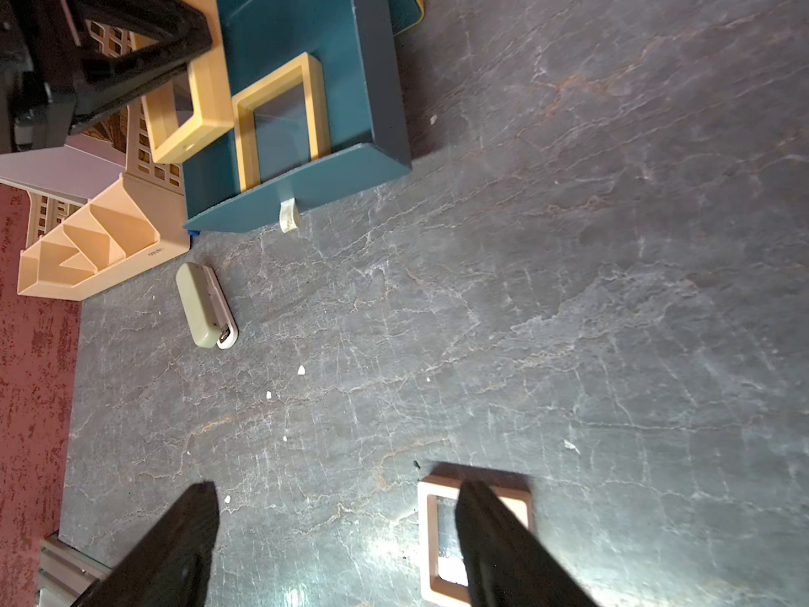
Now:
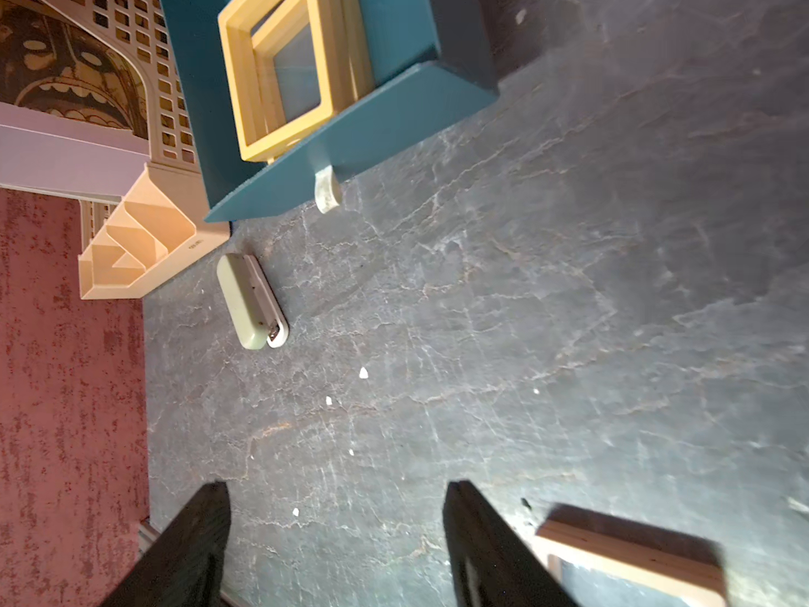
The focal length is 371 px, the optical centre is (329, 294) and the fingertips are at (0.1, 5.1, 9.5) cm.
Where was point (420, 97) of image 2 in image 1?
[362, 163]
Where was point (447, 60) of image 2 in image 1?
[378, 144]
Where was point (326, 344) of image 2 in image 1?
[271, 346]
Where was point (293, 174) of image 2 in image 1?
[263, 201]
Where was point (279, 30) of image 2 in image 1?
[262, 95]
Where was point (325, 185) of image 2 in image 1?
[288, 212]
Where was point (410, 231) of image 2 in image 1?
[347, 258]
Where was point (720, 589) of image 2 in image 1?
[525, 500]
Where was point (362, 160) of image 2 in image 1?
[317, 198]
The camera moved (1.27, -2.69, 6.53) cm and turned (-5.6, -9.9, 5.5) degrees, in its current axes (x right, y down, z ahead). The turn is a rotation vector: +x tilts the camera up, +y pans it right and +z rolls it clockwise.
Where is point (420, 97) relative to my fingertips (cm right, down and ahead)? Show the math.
In image 1: (362, 163)
Lens distortion: small
Without the rotation = (362, 163) rotated by (5.6, 9.9, -5.5) degrees = (415, 110)
Parallax in y = 110 − 97 = 13 px
Pixels from centre = 110 − 294 = -184 px
Depth = (focal length × move down − pixels from centre × move ahead) ÷ parallax = (371 × (-2.69) − (-184) × 6.53) ÷ 13 = (-997.99 − (-1201.52)) ÷ 13 = 203.53 ÷ 13 = 15.7 cm
Right of the camera ≈ 3.8 cm
Down from the camera ≈ -7.8 cm
From the fingertips = (right, down, depth) − fingertips = (3.8, -7.8, 15.7) − (0.1, 5.1, 9.5) = (3.7, -12.9, 6.2) cm
Would closing now pinch that exact spot? no
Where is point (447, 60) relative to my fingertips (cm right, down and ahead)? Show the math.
In image 1: (378, 144)
Lens distortion: small
Without the rotation = (378, 144) rotated by (5.6, 9.9, -5.5) degrees = (431, 86)
Parallax in y = 86 − 60 = 26 px
Pixels from centre = 86 − 294 = -208 px
Depth = (focal length × move down − pixels from centre × move ahead) ÷ parallax = (371 × (-2.69) − (-208) × 6.53) ÷ 26 = (-997.99 − (-1358.24)) ÷ 26 = 360.25 ÷ 26 = 13.9 cm
Right of the camera ≈ 4.4 cm
Down from the camera ≈ -8.2 cm
From the fingertips = (right, down, depth) − fingertips = (4.4, -8.2, 13.9) − (0.1, 5.1, 9.5) = (4.3, -13.3, 4.4) cm
Would closing now pinch that exact spot? no
